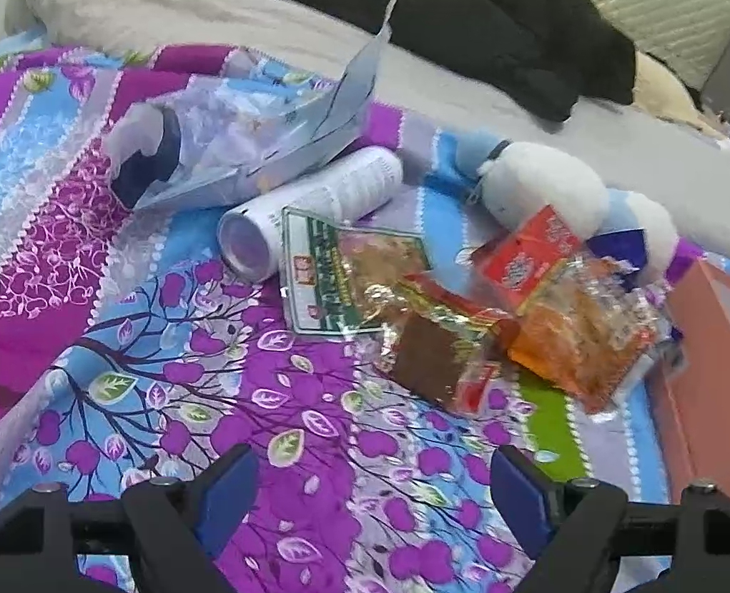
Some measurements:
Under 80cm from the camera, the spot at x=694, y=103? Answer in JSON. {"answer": false}
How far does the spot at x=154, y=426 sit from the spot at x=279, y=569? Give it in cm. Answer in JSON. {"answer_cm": 10.8}
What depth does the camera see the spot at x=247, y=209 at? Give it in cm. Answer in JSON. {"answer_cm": 38.7}
